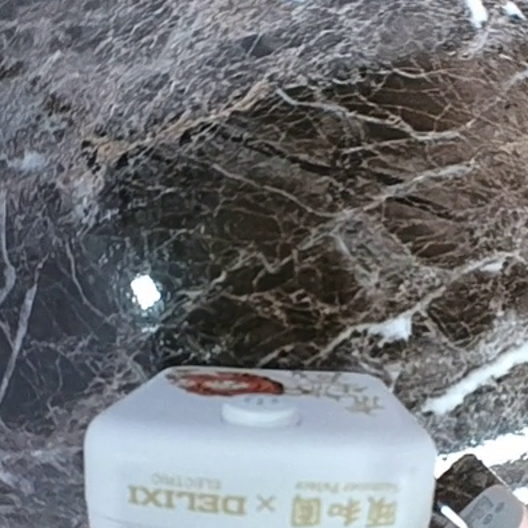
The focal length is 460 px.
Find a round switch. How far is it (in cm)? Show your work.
Position in the image: (254, 412)
Opposite edges: (222, 412), (298, 412)
Span in pixels = 298 - 222 = 76 px
Real span ≈ 1.2 cm
Distance = focal length × real span / span in pixels = 460 × 1.2 / 76 = 7.3 cm
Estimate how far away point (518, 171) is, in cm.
11.0
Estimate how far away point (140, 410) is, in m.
0.073
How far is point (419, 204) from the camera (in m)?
0.114
